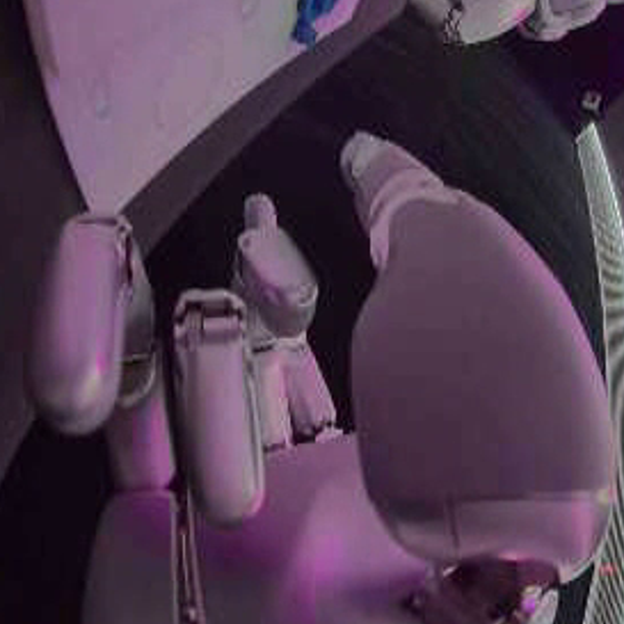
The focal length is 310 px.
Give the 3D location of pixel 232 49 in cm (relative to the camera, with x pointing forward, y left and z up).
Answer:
(18.5, 6.2, 15.0)

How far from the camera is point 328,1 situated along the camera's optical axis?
225 mm

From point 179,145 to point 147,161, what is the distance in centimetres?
3.4

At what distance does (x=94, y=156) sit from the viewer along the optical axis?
0.440ft

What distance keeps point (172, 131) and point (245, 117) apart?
13.0 cm

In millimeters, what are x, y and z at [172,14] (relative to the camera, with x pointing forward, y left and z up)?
(117, 75, 117)

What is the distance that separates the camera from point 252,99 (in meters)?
0.28

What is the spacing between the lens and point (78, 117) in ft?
0.35

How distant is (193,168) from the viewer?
0.27 m

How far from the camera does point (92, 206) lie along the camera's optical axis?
154mm

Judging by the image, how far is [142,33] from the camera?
0.11m

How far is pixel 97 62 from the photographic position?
0.322ft

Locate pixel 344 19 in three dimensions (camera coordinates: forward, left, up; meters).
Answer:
(0.339, -0.038, 0.321)

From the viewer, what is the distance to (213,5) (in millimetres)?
138

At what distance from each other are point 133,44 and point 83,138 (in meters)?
0.04
